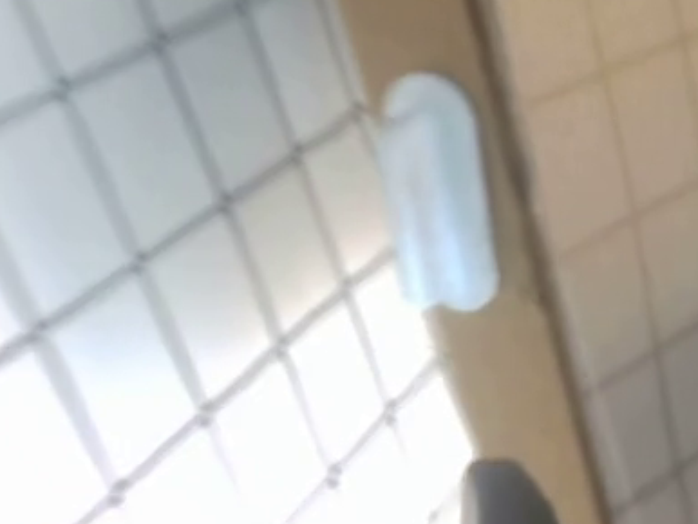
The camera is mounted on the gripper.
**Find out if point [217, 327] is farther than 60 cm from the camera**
Nope

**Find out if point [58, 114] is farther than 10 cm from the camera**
Yep

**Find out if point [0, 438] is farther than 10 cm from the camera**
Yep

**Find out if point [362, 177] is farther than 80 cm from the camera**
Nope

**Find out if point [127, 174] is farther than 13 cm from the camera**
Yep

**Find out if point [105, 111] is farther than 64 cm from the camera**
Nope

